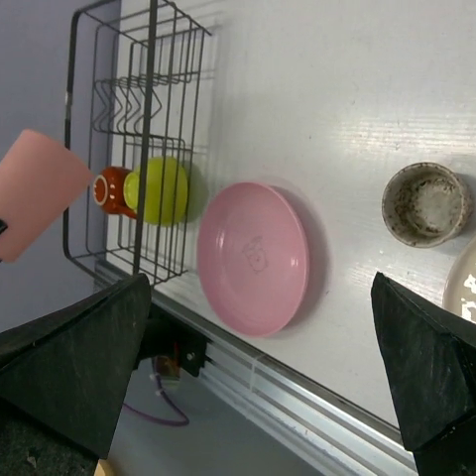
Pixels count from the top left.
<question>Which direction, left or right, do you sweep the pink cup @ (39,178) to get it closer to the gripper, as the camera sees it? Format: JSON</question>
<answer>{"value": "right"}</answer>
<question>Which half, bottom or top, does the pink cup @ (39,178) occupy after the frame is given a three-quarter turn clockwise? Format: JSON</question>
<answer>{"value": "bottom"}</answer>
